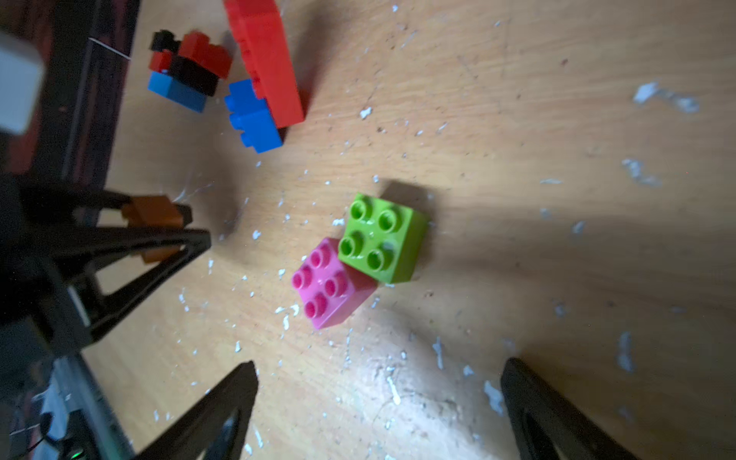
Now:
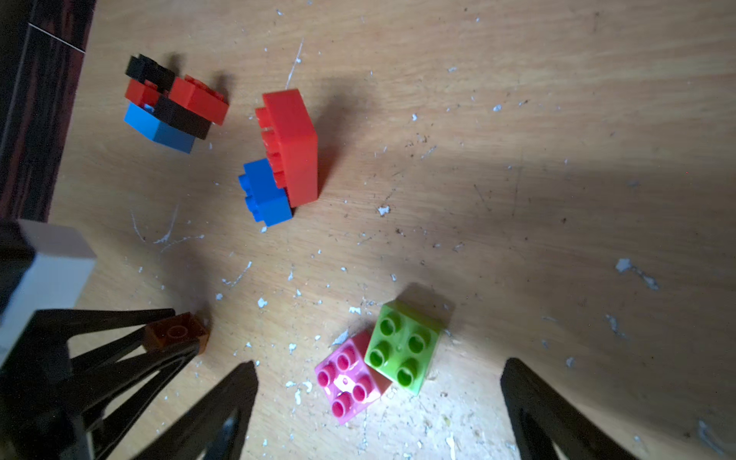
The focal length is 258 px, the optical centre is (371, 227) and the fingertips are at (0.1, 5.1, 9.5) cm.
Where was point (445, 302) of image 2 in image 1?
[429, 192]
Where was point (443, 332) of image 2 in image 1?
[426, 224]
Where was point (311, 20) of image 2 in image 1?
out of view
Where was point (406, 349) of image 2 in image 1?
[378, 231]
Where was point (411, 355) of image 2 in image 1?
[383, 238]
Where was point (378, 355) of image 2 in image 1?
[349, 244]
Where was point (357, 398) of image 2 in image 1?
[328, 294]
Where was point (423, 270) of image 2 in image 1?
[405, 163]
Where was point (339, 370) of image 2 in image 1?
[313, 269]
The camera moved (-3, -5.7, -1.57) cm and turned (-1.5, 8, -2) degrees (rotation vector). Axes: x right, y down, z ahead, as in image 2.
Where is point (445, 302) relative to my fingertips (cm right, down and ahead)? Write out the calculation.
Match in image 1: (429, 192)
Lens distortion: small
Corrected for the turn = (429, 192) rotated by (1.5, -8, 2) degrees = (393, 187)
Disparity in y = 187 - 302 = -115 px
Pixels from centre = 187 - 227 = -40 px
Depth = (focal length * move down - pixels from centre * move ahead) / disparity = (258 * (-5.7) - (-40) * (-1.57)) / (-115) = (-1470.6 - 62.8) / (-115) = -1533.4 / (-115) = 13.3 cm
Right of the camera: about 3.8 cm
Down from the camera: about 3.6 cm
From the fingertips = (right, down, depth) - fingertips = (3.8, 3.6, 13.3) - (0.1, 5.1, 9.5) = (3.7, -1.5, 3.8) cm
If I closed now, would that point be between the fingertips? no
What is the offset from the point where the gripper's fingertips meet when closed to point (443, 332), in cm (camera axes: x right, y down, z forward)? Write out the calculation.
Match in image 1: (426, 224)
Lens distortion: small
Corrected for the turn = (426, 224) rotated by (1.5, -8, 2) degrees = (389, 219)
Disparity in y = 219 - 332 = -113 px
Pixels from centre = 219 - 227 = -8 px
Depth = (focal length * move down - pixels from centre * move ahead) / disparity = (258 * (-5.7) - (-8) * (-1.57)) / (-113) = (-1470.6 - 12.56) / (-113) = -1483.16 / (-113) = 13.1 cm
Right of the camera: about 3.7 cm
Down from the camera: about 5.0 cm
From the fingertips = (right, down, depth) - fingertips = (3.7, 5.0, 13.1) - (0.1, 5.1, 9.5) = (3.6, -0.1, 3.6) cm
If I closed now, would that point be between the fingertips? no
